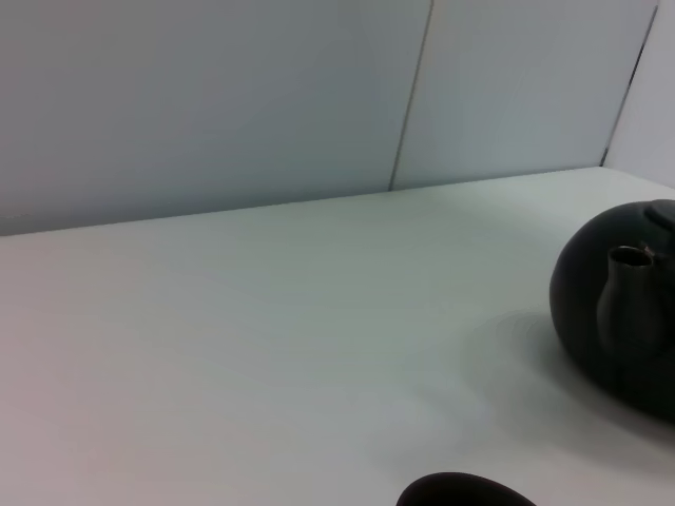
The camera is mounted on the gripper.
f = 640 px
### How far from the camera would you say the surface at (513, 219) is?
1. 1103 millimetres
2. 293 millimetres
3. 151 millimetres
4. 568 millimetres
4

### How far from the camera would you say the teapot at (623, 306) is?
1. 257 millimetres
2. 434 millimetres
1

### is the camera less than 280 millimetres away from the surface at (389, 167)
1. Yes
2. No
2

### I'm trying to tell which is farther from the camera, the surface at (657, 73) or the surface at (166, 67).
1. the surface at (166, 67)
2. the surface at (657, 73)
2

